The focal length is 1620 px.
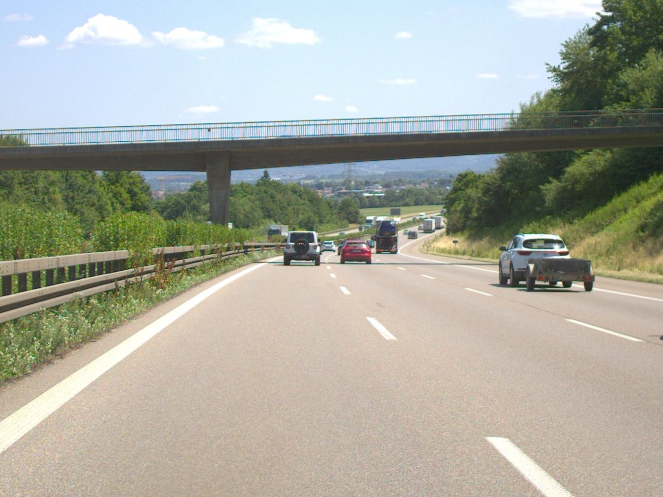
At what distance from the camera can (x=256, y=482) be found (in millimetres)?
9704

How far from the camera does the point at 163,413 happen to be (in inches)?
523

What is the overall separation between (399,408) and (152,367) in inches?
174

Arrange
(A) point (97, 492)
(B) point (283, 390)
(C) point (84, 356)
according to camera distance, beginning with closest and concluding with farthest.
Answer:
1. (A) point (97, 492)
2. (B) point (283, 390)
3. (C) point (84, 356)

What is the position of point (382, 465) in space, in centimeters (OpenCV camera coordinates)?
(33, 140, 1051)

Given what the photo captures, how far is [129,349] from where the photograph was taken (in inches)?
791

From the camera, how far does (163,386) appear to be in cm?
1557

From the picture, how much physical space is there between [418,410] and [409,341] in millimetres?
8632

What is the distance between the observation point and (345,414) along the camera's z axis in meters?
13.3

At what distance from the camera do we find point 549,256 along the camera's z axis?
46749 millimetres

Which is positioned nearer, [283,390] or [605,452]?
[605,452]

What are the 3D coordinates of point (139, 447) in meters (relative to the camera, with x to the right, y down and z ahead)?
(-1.34, 1.38, 11.27)

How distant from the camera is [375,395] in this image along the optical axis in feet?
49.0

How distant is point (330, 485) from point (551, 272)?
36166 mm

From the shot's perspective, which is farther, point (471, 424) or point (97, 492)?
point (471, 424)

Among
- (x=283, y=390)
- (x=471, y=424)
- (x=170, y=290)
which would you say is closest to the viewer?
(x=471, y=424)

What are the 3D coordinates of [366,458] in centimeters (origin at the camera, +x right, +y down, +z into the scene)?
(24, 139, 1082)

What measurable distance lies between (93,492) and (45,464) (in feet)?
3.62

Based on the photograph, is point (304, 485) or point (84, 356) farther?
point (84, 356)

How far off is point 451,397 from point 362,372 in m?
2.60

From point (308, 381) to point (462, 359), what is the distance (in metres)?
3.45

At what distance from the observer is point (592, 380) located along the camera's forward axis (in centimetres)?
1689

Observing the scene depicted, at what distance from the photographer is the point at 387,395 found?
14979 millimetres
